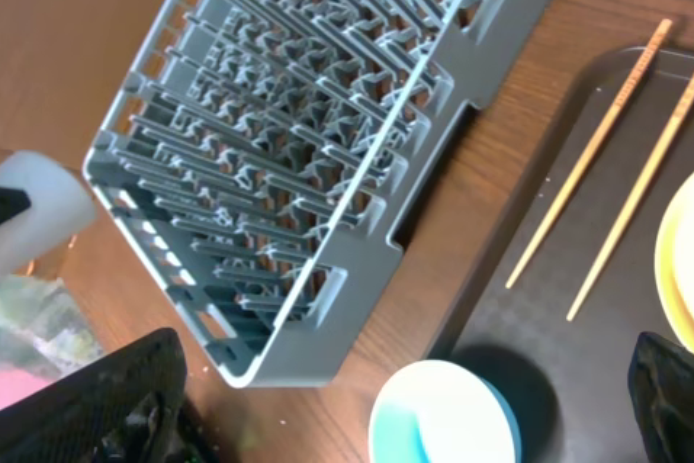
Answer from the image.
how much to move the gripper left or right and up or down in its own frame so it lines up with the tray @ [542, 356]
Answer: Right: 11 centimeters, down: 19 centimeters.
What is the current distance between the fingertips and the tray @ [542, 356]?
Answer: 30 centimeters.
